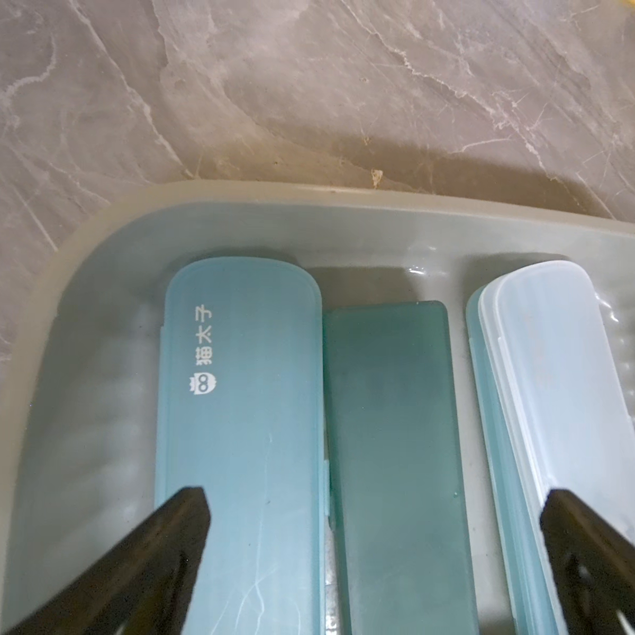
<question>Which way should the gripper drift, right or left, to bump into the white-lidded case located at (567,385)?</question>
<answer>right</answer>
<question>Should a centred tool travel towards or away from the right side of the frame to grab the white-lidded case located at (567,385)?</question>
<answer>towards</answer>
